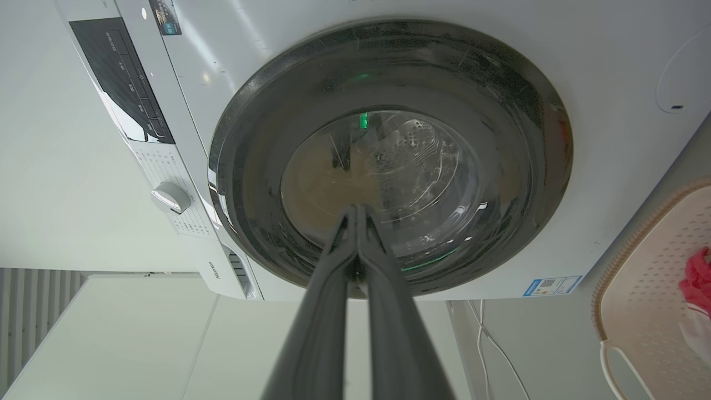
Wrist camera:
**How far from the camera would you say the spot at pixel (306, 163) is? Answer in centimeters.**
41.9

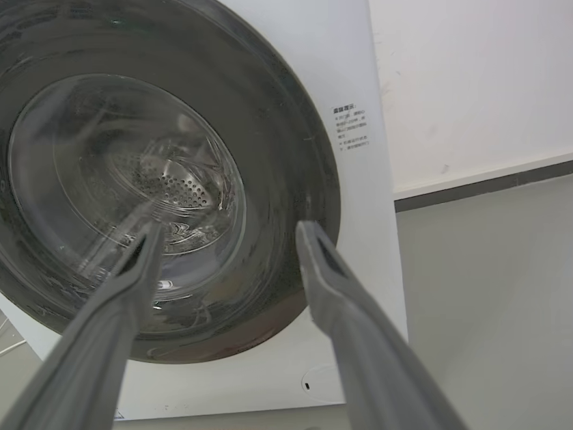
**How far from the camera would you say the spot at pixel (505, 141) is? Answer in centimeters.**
98.4

